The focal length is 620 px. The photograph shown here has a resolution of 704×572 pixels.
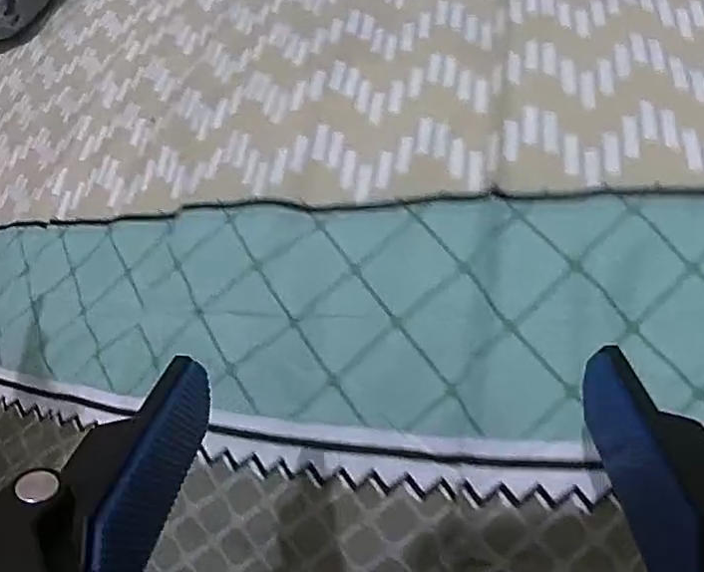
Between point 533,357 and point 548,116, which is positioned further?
point 548,116

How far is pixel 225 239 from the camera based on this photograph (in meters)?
0.22

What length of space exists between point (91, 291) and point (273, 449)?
0.12m

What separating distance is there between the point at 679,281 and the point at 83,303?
0.23m

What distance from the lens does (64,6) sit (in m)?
0.41

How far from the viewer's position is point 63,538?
74 millimetres

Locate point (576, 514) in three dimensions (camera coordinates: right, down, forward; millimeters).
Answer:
(56, 60, 142)

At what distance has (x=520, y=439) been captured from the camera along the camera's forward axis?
0.510 feet

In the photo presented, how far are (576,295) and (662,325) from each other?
0.087 ft

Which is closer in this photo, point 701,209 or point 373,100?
point 701,209

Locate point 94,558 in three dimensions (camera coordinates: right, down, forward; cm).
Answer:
(-3.4, 3.7, 7.1)

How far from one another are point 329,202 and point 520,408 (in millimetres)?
98

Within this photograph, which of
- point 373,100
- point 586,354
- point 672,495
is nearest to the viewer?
point 672,495

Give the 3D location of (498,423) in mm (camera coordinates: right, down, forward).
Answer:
(39, 38, 160)

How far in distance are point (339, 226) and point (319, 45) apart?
9.8 centimetres

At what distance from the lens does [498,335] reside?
17.0 centimetres

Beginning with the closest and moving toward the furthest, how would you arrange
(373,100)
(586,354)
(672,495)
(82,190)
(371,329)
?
(672,495), (586,354), (371,329), (373,100), (82,190)

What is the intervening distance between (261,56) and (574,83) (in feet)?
0.48

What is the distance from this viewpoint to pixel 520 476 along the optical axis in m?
0.15

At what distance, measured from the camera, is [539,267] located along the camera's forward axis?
0.571 feet

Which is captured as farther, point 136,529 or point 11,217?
point 11,217

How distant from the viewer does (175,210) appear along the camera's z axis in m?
0.24

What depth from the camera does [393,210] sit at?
203 mm
